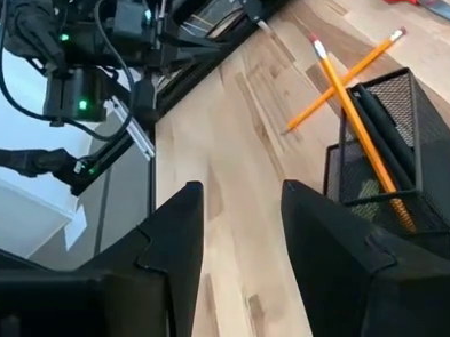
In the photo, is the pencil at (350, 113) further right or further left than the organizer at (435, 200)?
left
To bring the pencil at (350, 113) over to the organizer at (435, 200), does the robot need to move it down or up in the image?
down
